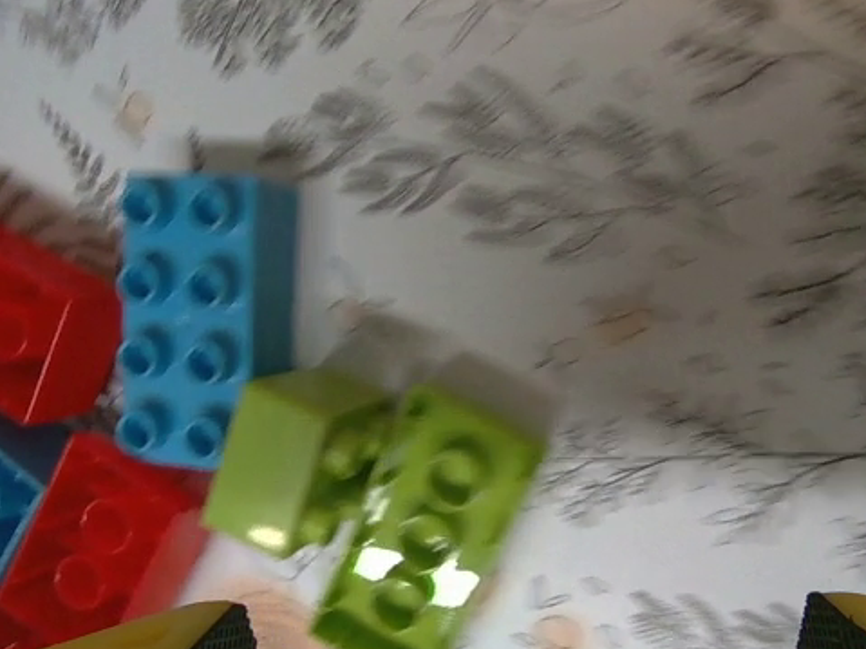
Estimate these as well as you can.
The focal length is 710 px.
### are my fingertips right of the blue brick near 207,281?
Yes

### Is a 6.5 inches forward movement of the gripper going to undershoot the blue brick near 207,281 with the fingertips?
No

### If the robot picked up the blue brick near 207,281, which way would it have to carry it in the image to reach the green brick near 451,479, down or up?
Down

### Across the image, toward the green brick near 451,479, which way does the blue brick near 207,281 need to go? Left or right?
Right

